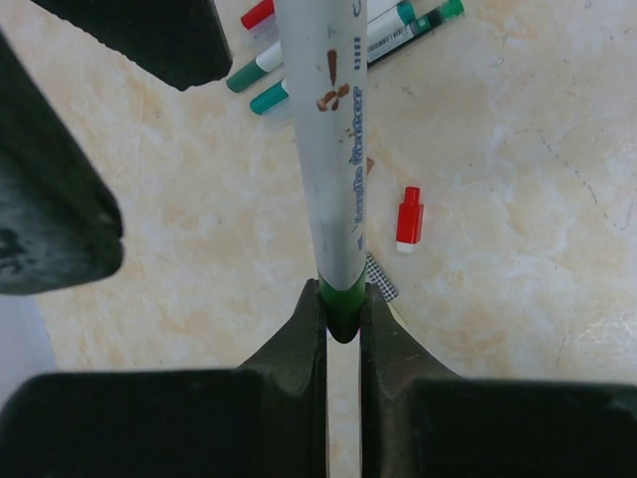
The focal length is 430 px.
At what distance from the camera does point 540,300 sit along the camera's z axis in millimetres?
240

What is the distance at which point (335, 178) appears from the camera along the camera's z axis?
8.4cm

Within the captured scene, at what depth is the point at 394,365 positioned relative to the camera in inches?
3.03

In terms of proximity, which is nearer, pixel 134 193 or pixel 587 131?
pixel 587 131

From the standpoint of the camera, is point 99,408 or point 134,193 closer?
point 99,408

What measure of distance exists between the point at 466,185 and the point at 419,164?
0.031 m

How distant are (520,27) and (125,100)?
30.7 centimetres

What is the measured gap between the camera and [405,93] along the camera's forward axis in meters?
0.253

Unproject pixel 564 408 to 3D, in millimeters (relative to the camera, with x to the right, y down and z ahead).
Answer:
(19, 13, 31)

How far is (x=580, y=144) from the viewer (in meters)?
0.213

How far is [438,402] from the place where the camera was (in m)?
0.032

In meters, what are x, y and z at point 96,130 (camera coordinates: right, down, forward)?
(-0.199, -0.097, 0.397)

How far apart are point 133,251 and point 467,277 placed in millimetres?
302

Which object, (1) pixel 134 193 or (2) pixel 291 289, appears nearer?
(2) pixel 291 289

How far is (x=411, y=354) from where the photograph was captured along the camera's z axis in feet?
0.277

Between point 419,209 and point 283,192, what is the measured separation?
0.340ft

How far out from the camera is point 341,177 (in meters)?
0.084

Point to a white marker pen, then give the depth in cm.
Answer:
(331, 149), 7.9 cm
